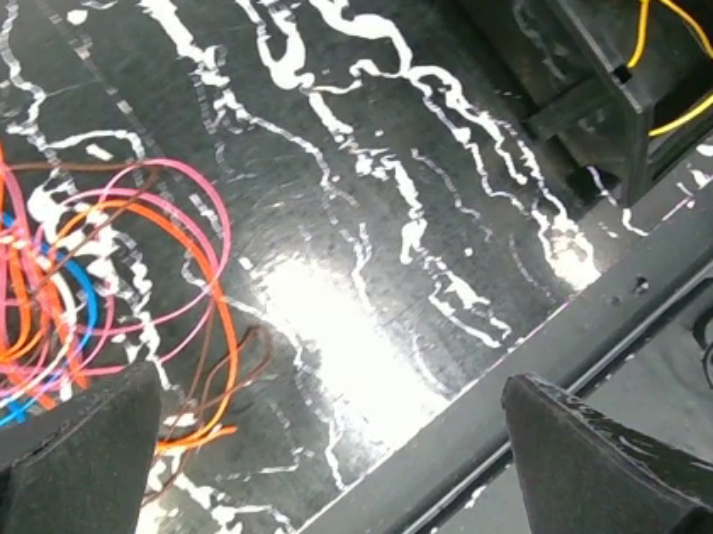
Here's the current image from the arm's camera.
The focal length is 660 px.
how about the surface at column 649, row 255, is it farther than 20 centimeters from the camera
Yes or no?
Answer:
yes
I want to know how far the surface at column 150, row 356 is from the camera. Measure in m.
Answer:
0.304 meters
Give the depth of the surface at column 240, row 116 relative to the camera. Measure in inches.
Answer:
12.6 inches
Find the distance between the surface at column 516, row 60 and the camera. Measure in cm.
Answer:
33.1 centimeters
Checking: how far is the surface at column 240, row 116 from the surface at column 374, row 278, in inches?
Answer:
4.0 inches
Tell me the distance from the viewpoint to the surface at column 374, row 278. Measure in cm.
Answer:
32.6 centimeters
